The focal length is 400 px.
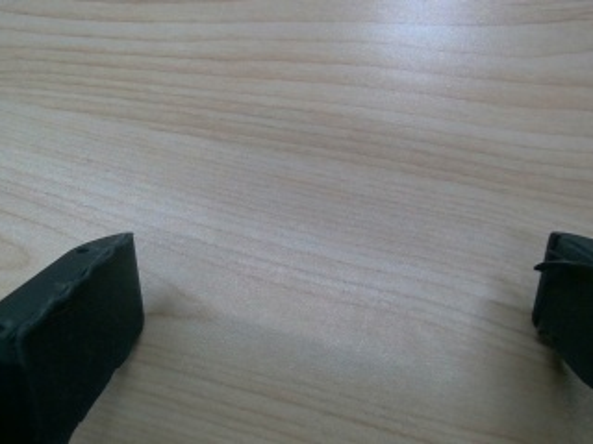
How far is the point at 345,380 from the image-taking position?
0.090 meters

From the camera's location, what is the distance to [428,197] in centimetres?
11.1

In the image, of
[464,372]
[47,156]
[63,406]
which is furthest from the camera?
[47,156]

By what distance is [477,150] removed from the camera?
0.117 m

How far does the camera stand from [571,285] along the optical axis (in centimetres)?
7.2

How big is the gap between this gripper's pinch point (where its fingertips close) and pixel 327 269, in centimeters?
1.2

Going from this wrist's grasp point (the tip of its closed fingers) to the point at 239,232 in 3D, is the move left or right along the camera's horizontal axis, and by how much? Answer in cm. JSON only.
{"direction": "left", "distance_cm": 2.6}

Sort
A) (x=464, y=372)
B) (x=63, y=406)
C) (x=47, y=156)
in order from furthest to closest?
(x=47, y=156) > (x=464, y=372) > (x=63, y=406)

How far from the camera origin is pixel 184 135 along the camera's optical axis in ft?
0.401

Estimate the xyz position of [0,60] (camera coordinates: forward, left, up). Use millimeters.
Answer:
(138, 101, 55)

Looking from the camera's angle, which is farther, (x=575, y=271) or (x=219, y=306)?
(x=219, y=306)

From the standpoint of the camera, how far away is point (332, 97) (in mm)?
128

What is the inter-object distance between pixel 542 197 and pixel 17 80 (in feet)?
0.548

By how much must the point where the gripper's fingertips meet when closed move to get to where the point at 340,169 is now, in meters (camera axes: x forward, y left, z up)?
(0.003, -0.002, 0.022)

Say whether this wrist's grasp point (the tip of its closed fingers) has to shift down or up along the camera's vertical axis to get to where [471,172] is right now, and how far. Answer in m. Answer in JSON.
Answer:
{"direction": "up", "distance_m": 0.020}

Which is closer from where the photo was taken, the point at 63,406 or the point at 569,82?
the point at 63,406

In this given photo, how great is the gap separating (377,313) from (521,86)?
0.091 metres

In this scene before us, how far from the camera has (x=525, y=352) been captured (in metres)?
0.092

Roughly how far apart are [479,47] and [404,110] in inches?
1.59

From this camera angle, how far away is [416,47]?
13.7 centimetres

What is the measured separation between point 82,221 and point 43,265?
0.57 inches

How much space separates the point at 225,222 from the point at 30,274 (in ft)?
0.166

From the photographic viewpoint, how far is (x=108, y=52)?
5.46 inches

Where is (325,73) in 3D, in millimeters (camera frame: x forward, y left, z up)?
(133, -10, 49)

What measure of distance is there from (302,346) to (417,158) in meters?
0.063

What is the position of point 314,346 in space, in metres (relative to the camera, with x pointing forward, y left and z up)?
(0.093, -0.004, -0.029)
